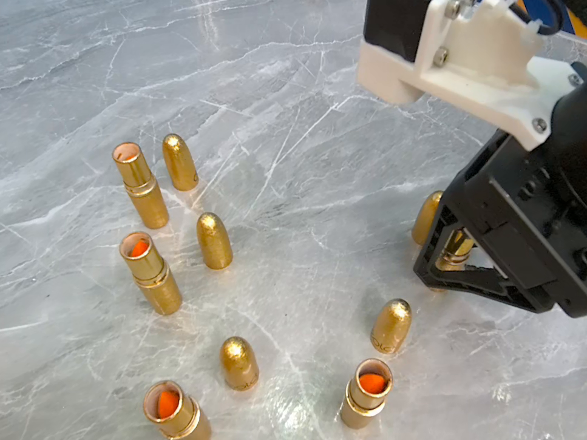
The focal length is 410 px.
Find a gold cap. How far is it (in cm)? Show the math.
Position in the image: (209, 227)
Edges: (205, 213), (222, 268)
Apparent span = sqrt((222 - 205)**2 + (268 - 213)**2) = 58 px
Actual span ~ 3.8 cm
Distance = focal length * actual span / apparent span = 410 * 3.8 / 58 = 26.9 cm
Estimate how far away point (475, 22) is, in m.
0.169
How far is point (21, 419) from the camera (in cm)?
21.9
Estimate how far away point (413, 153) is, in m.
0.327
